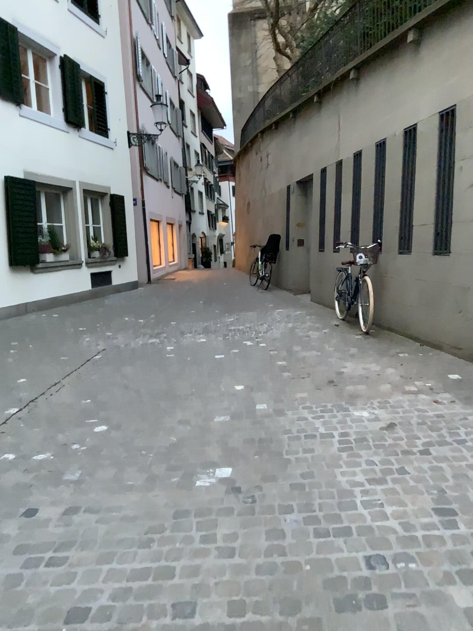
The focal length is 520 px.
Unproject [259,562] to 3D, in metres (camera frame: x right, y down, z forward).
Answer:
(0.09, 1.00, 2.06)

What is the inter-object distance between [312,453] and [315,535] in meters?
0.82

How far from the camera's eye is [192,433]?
3.45 meters

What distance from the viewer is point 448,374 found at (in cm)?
421

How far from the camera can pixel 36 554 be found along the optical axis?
87.0 inches

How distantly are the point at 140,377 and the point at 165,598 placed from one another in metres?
3.11

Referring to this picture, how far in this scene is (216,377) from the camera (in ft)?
15.6

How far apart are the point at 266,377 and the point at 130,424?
1.39 metres

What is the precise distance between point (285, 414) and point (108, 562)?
5.97 feet

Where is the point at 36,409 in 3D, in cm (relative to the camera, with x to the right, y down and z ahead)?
(-157, 80, 415)

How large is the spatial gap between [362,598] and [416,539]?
1.39 ft

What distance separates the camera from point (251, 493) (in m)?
2.61

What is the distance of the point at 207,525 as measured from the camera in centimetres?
235

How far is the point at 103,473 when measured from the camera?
294 cm

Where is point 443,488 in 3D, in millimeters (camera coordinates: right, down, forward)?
(998, 860, 2512)

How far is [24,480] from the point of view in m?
2.92

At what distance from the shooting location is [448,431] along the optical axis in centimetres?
316
